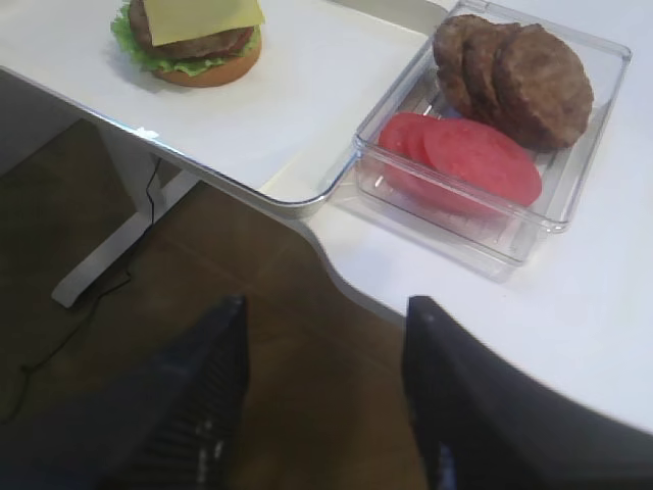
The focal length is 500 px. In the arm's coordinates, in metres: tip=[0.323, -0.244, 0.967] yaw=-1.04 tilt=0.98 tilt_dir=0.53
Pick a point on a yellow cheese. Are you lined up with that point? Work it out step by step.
Yellow cheese: pixel (176, 19)
Going straight down, the gripper lands at: (326, 454)
Error right in the picture ≈ -0.110 m
Error up in the picture ≈ 0.286 m
Picture right, in the arm's axes = (cos(yaw), sin(yaw)) = (cos(-1.04), sin(-1.04)) = (0.506, -0.862)
Picture up, in the arm's axes = (-sin(yaw), cos(yaw)) = (0.862, 0.506)
Move = error right * picture right + error up * picture up = -0.110 * (0.506, -0.862) + 0.286 * (0.862, 0.506) = (0.191, 0.240) m
Goal = tip + move = (0.323, -0.244) + (0.191, 0.240) = (0.514, -0.004) m
Distance to move = sqrt(0.191^2 + 0.240^2) = 0.307 m
Lined up (within 0.02 m)? 0.307 >= 0.02, so no
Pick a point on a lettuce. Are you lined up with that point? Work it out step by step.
Lettuce: pixel (120, 28)
Going straight down, the gripper lands at: (326, 454)
Error right in the picture ≈ -0.157 m
Error up in the picture ≈ 0.296 m
Picture right, in the arm's axes = (cos(yaw), sin(yaw)) = (cos(-1.04), sin(-1.04)) = (0.506, -0.862)
Picture up, in the arm's axes = (-sin(yaw), cos(yaw)) = (0.862, 0.506)
Move = error right * picture right + error up * picture up = -0.157 * (0.506, -0.862) + 0.296 * (0.862, 0.506) = (0.176, 0.285) m
Goal = tip + move = (0.323, -0.244) + (0.176, 0.285) = (0.499, 0.041) m
Distance to move = sqrt(0.176^2 + 0.285^2) = 0.335 m
Lined up (within 0.02 m)? 0.335 >= 0.02, so no
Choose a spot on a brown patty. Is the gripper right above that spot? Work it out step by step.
Brown patty: pixel (543, 87)
Going straight down, the gripper lands at: (326, 454)
Error right in the picture ≈ 0.153 m
Error up in the picture ≈ 0.233 m
Picture right, in the arm's axes = (cos(yaw), sin(yaw)) = (cos(-1.04), sin(-1.04)) = (0.506, -0.862)
Picture up, in the arm's axes = (-sin(yaw), cos(yaw)) = (0.862, 0.506)
Move = error right * picture right + error up * picture up = 0.153 * (0.506, -0.862) + 0.233 * (0.862, 0.506) = (0.278, -0.014) m
Goal = tip + move = (0.323, -0.244) + (0.278, -0.014) = (0.601, -0.258) m
Distance to move = sqrt(0.278^2 + (-0.014)^2) = 0.278 m
Lined up (within 0.02 m)? 0.278 >= 0.02, so no
